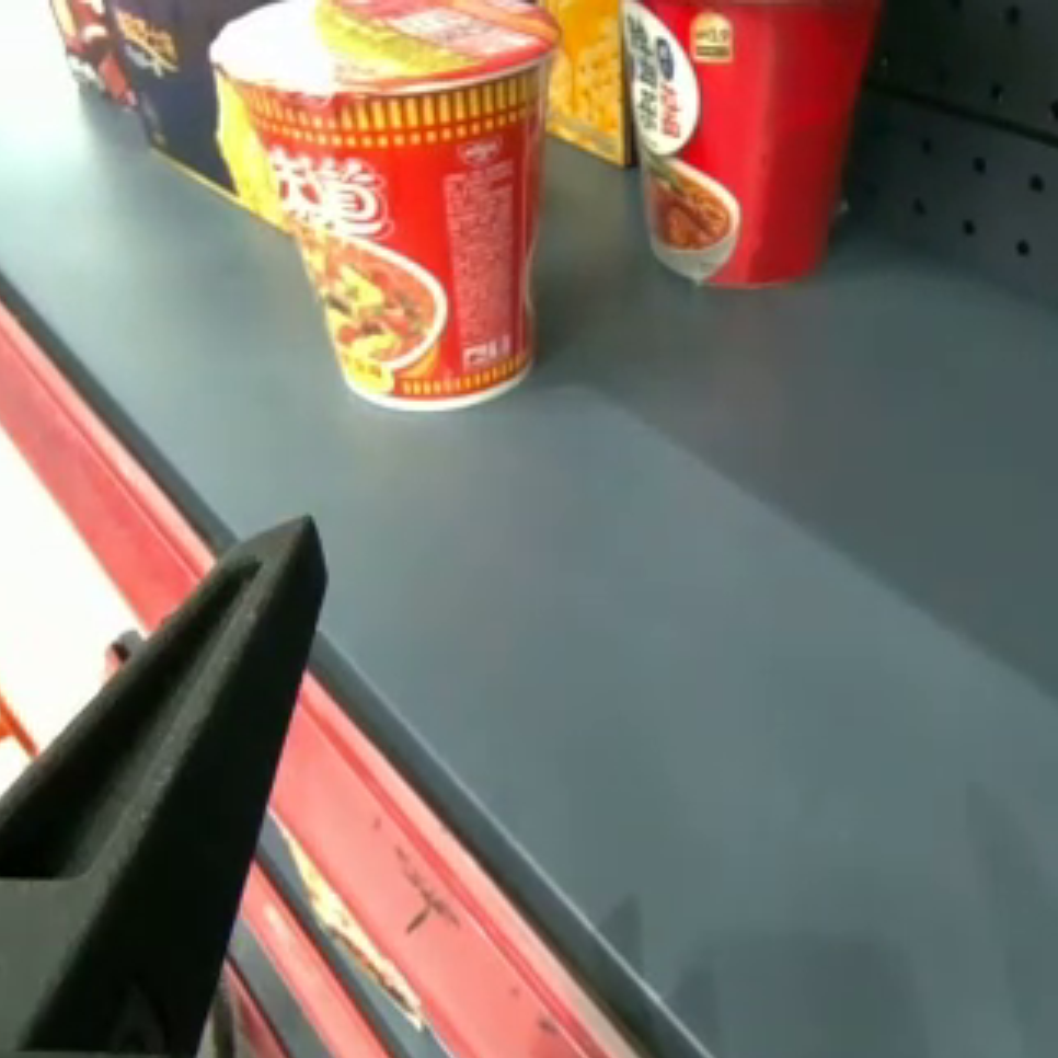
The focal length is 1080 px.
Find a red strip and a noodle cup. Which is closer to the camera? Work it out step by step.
Red strip: pixel (533, 1039), depth ≈ 23.0 cm
Noodle cup: pixel (747, 67), depth ≈ 36.6 cm
Comparison: 23.0 < 36.6
Answer: red strip
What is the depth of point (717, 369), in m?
0.377
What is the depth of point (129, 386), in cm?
36.8
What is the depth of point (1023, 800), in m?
0.249
